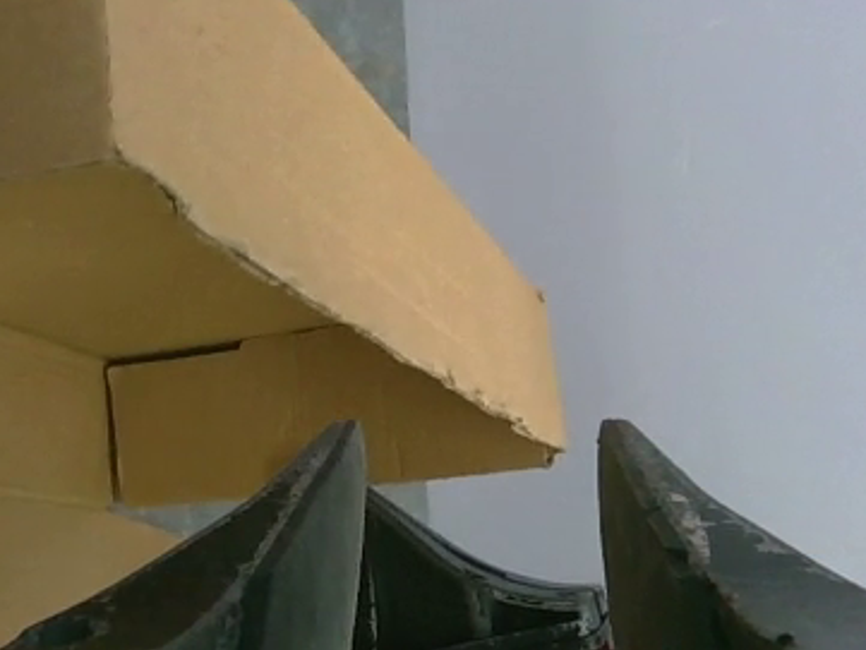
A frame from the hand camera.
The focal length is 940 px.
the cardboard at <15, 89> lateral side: Left
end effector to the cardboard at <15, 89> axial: 1.7 centimeters
